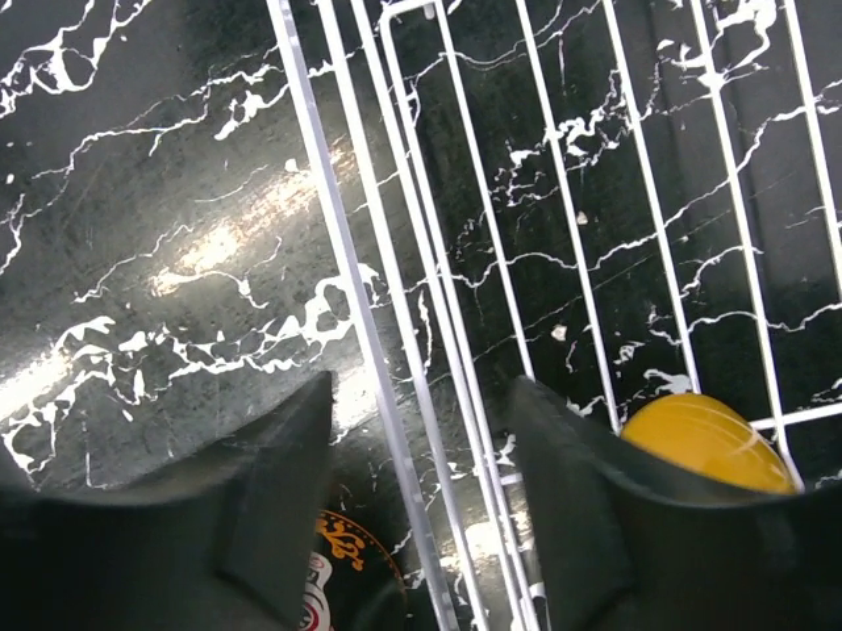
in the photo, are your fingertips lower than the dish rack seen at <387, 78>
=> yes
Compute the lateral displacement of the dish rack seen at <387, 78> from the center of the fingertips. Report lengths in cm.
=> left by 1.4 cm
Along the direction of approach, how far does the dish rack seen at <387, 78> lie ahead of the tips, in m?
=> 0.135 m
